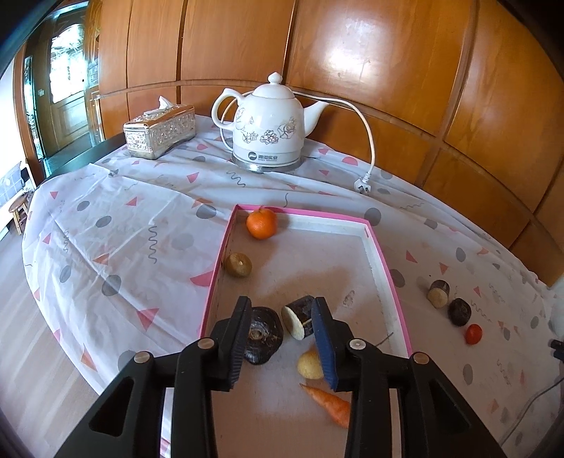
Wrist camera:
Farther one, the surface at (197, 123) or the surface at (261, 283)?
The surface at (197, 123).
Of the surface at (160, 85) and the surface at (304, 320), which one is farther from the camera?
The surface at (160, 85).
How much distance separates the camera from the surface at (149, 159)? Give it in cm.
41.9cm.
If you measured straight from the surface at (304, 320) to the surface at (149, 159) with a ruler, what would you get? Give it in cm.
49.4cm.
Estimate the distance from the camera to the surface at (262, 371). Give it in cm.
16.5cm.
